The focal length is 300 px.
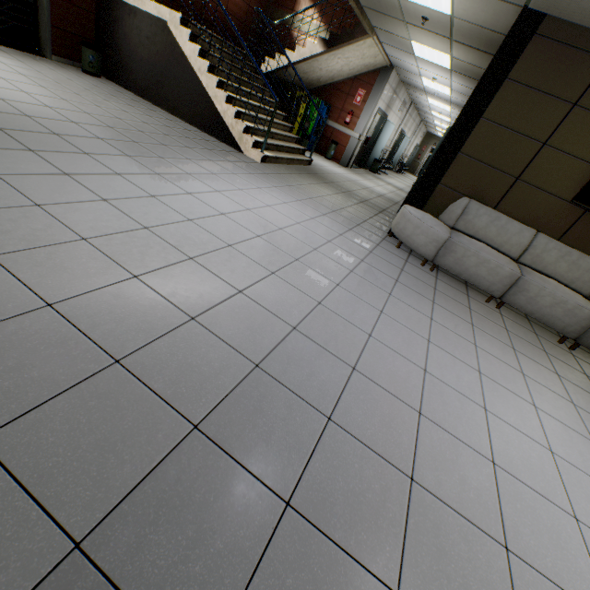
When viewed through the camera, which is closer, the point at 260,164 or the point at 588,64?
the point at 588,64

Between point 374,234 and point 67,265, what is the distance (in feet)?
14.3

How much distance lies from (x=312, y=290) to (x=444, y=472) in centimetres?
161

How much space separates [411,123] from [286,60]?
1196 cm

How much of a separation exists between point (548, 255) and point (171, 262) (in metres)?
5.15

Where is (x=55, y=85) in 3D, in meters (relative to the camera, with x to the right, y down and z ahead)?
(-3.97, -3.48, 4.89)

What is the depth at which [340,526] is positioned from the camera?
3.96 feet

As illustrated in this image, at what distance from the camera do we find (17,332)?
1.34m

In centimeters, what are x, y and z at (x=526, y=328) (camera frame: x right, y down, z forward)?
(326, 47, 415)

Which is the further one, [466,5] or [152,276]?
[466,5]

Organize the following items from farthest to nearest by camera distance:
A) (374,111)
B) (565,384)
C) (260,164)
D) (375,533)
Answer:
(374,111), (260,164), (565,384), (375,533)

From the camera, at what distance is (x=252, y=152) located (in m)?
6.09

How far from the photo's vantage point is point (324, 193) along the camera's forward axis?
6.19 meters

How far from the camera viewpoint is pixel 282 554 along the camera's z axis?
3.49ft

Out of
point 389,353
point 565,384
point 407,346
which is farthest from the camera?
point 565,384

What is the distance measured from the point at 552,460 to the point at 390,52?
10.0 meters

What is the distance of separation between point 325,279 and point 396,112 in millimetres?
13484

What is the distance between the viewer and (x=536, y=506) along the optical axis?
5.52 feet

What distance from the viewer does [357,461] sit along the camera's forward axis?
4.84 feet

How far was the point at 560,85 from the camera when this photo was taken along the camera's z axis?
3883 millimetres

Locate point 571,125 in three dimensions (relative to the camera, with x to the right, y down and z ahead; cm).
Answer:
(372, -228, 397)

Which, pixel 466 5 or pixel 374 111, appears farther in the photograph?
pixel 374 111

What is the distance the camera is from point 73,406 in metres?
1.19
